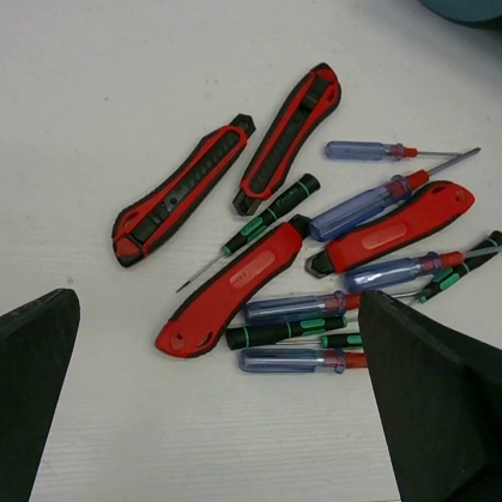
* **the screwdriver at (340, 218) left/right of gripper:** Right
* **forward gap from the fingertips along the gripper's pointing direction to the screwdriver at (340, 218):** 7.0 inches
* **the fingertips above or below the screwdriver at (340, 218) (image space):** Below
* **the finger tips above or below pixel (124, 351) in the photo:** Above
